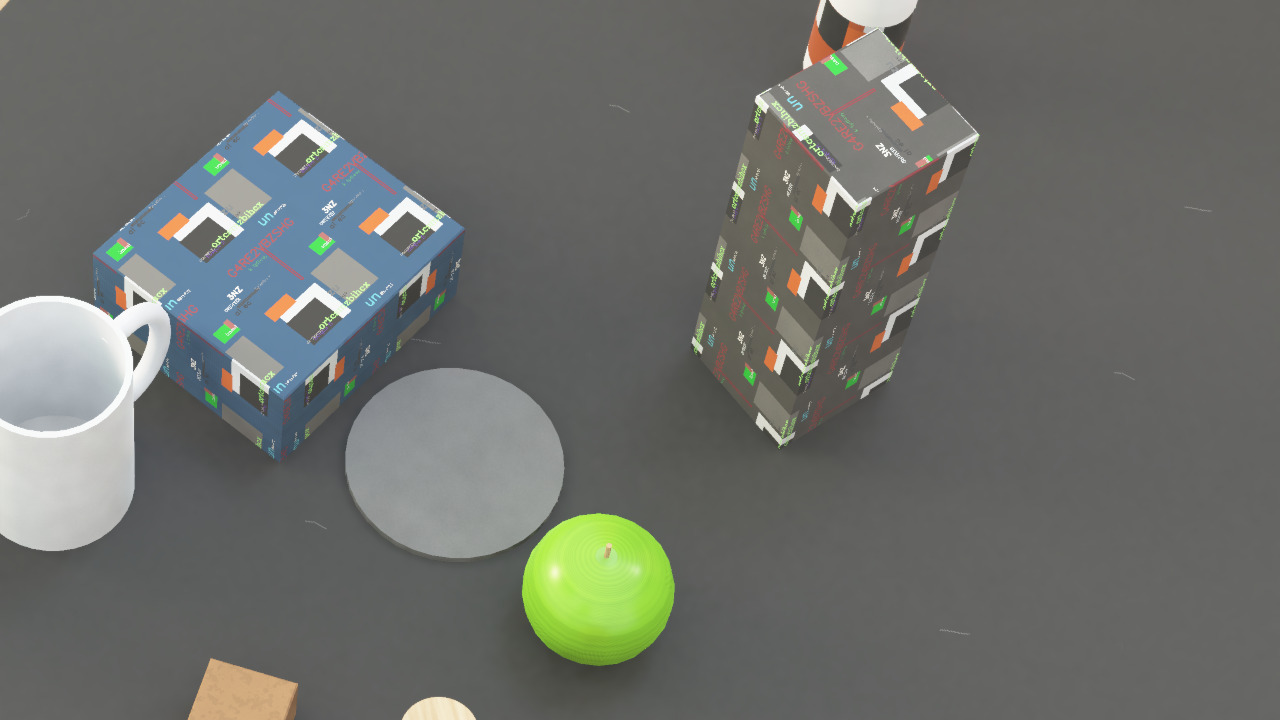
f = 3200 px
distance camera the mug at pixel <66, 390>
(A) 5 ft
(B) 14 ft
(C) 7 ft
(D) 10 ft

A

Distance from camera to the coaster at pixel <454, 465>: does it exceed 2 ft?
(A) Yes
(B) No

A

Next: the box at pixel <830, 235> or the point at <946, 8>, which is closer to the camera?
(A) the point at <946, 8>
(B) the box at pixel <830, 235>

B

The point at <394, 189> — depth?
(A) 2 ft
(B) 5 ft
(C) 3 ft
(D) 9 ft

B

